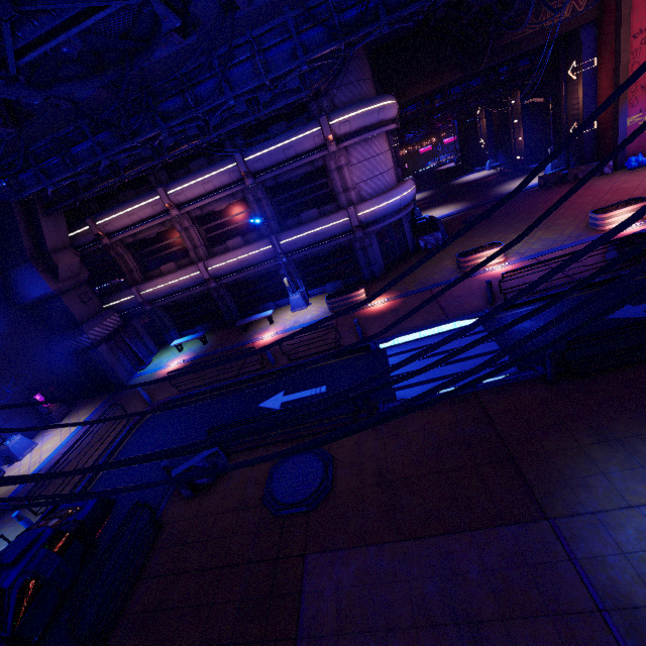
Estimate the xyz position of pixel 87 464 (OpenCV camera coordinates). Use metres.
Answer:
(-9.81, 5.90, 13.45)

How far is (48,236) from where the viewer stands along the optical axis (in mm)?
17250

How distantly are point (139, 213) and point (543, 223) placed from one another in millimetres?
23607

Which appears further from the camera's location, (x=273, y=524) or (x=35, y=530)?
(x=35, y=530)

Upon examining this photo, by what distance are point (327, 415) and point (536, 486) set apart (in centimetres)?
620

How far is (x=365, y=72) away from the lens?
17359 millimetres

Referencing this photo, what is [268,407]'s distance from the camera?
1283cm

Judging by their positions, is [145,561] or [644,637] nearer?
[644,637]

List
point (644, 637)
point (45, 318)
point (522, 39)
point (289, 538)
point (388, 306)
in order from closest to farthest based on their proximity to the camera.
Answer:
point (644, 637) → point (289, 538) → point (388, 306) → point (45, 318) → point (522, 39)

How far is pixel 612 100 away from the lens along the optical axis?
154 cm

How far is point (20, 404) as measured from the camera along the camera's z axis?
268cm

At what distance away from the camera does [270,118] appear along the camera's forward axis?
1747 centimetres

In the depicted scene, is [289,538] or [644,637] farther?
[289,538]

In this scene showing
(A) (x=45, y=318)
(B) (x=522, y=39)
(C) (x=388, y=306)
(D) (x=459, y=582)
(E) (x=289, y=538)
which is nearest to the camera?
(D) (x=459, y=582)

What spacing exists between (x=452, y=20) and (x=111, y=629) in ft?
98.0

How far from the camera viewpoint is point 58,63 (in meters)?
8.95

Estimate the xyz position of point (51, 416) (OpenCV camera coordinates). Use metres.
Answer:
(-15.19, 5.23, 18.11)

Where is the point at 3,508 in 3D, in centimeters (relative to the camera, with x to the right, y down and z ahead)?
(-251, 145, 254)

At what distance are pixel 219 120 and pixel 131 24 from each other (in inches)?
236

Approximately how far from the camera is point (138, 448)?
1351 centimetres

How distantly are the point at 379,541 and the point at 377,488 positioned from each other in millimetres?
1242

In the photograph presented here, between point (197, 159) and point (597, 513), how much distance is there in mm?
21466

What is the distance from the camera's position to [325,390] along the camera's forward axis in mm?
12516
